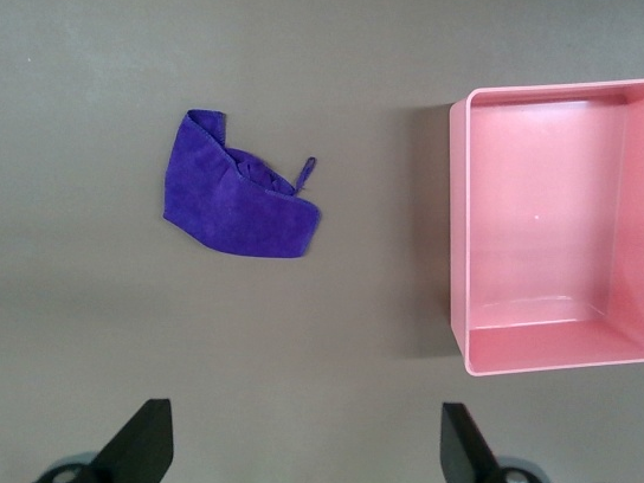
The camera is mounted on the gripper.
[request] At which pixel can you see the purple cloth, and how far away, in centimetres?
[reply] 238,201, 55 centimetres
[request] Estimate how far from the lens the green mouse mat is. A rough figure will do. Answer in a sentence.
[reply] This image doesn't seem to have a green mouse mat in it.
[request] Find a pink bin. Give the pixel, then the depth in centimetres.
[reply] 459,220, 52 centimetres
